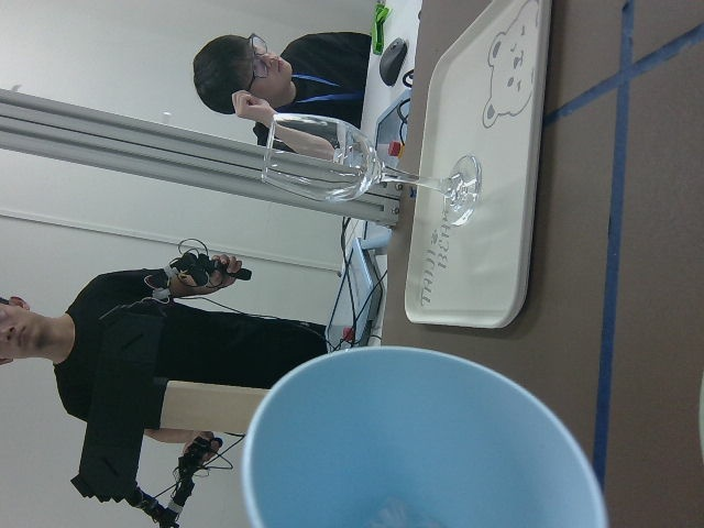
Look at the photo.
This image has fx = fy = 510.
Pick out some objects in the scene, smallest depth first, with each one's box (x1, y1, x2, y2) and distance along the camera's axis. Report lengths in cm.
clear wine glass: [262, 113, 482, 226], 46.0 cm
white tray: [405, 0, 551, 328], 49.2 cm
black computer mouse: [380, 38, 408, 86], 113.3 cm
green tool: [372, 2, 391, 55], 135.2 cm

